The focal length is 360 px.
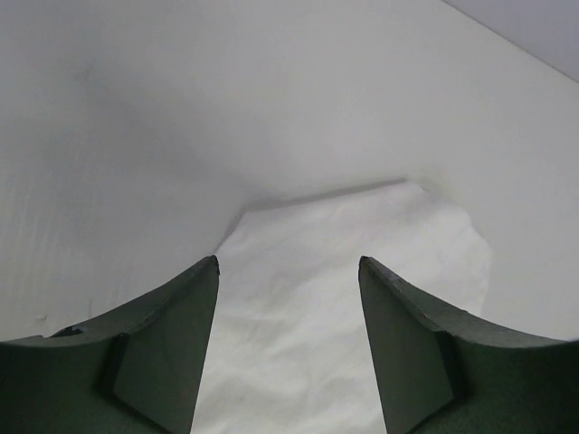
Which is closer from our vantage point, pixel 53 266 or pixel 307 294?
pixel 53 266

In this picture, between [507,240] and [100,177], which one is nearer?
[100,177]

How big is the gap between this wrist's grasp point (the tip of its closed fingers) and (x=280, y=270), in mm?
58

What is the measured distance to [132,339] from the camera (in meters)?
0.070

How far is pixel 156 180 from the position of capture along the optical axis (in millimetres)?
179

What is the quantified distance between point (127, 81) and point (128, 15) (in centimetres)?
3.0

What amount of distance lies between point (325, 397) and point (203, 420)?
7.6 cm

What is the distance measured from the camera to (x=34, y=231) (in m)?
0.163

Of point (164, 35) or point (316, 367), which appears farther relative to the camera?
point (316, 367)

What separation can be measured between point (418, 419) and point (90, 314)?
6.31 inches

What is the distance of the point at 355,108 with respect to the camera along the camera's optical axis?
0.211 meters

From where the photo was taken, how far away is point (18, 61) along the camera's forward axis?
0.153 metres

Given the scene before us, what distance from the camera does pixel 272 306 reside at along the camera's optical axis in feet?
0.681

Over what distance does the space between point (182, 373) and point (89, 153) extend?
12.0 cm

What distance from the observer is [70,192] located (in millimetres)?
166

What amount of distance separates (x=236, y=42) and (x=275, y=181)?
75 millimetres

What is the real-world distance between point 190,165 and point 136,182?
28 mm

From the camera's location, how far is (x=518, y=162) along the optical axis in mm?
265

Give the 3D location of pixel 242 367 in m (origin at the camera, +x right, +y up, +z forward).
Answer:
(-0.029, -0.084, 0.205)

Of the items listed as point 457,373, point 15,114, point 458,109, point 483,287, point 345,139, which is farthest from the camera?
point 483,287

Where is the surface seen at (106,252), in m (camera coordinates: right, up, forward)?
(-0.092, -0.015, 0.175)

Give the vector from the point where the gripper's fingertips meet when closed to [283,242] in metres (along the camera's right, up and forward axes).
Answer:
(-0.003, 0.006, 0.056)

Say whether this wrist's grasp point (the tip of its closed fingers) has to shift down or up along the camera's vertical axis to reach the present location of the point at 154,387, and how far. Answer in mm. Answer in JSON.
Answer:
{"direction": "down", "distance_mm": 21}

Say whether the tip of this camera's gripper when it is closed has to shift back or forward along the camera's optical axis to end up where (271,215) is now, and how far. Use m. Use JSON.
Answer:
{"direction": "forward", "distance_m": 0.051}

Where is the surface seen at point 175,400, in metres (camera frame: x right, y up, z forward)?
(-0.031, -0.048, 0.095)

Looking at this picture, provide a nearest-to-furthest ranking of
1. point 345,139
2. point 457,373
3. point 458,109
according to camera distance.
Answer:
point 457,373
point 345,139
point 458,109

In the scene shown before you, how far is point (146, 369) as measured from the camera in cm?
7.6
